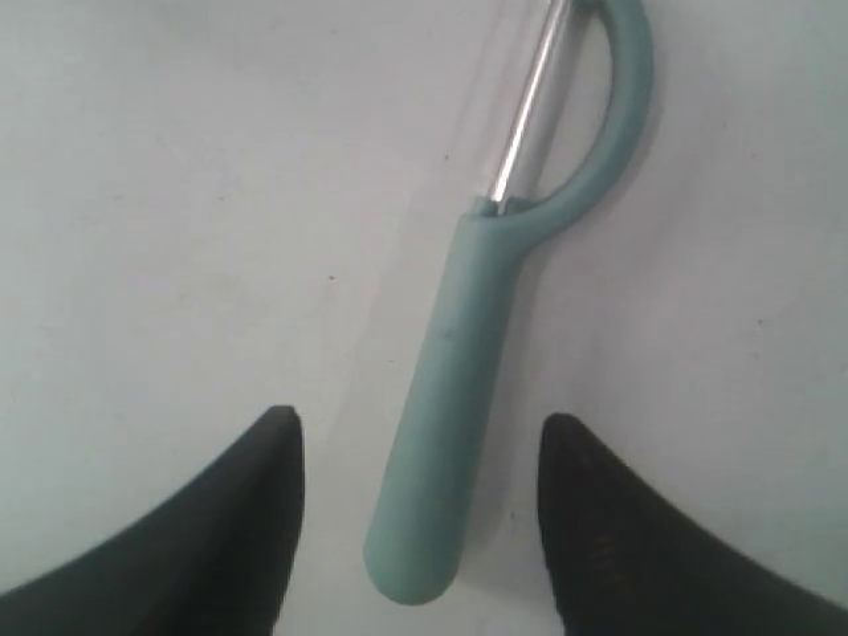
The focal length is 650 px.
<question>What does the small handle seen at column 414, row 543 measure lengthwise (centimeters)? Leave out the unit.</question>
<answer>9.5</answer>
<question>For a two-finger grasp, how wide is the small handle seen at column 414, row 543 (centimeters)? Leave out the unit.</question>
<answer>2.0</answer>
